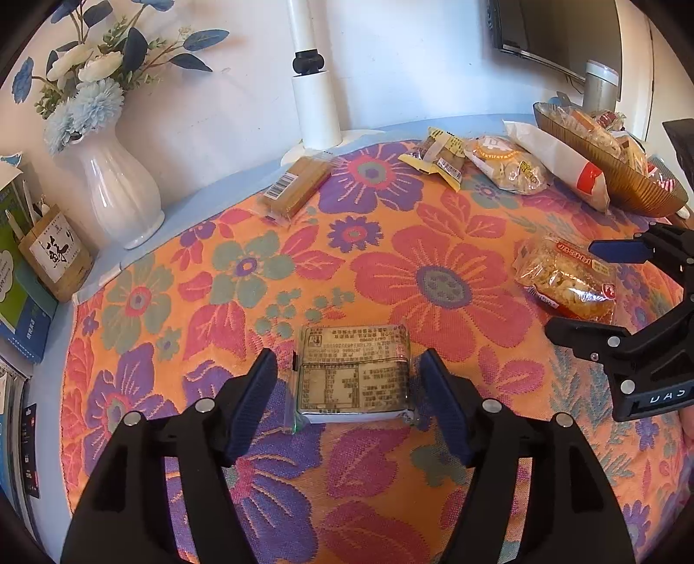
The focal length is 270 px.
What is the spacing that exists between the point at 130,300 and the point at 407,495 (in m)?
0.255

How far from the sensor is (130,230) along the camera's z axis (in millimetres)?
243

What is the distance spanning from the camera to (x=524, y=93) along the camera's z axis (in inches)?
16.72

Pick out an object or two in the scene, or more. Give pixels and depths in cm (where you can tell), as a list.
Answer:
- white lamp post (314,95): 25.1 cm
- cake pack (566,277): 11.7 cm
- dark monitor (551,31)
- small pen holder (57,256)
- flat square snack pack (354,374): 11.1 cm

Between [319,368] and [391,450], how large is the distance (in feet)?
0.163

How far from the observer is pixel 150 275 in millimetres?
200

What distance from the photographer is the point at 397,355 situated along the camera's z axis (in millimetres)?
114

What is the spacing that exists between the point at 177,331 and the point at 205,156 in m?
0.269

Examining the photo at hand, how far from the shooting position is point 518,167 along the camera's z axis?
0.190 meters

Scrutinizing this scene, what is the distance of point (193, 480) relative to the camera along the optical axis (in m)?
0.042

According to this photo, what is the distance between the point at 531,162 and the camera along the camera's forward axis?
18.8 cm

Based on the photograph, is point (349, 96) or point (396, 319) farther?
point (349, 96)

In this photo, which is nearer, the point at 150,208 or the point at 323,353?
the point at 323,353

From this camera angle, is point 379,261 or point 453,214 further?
point 453,214

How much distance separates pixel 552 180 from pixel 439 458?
0.257 m

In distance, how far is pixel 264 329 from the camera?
15.3 centimetres

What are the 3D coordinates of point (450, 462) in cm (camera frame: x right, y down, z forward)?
(4.4, 7.9, 9.4)

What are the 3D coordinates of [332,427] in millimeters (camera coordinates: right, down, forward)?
(-8, 66, 112)
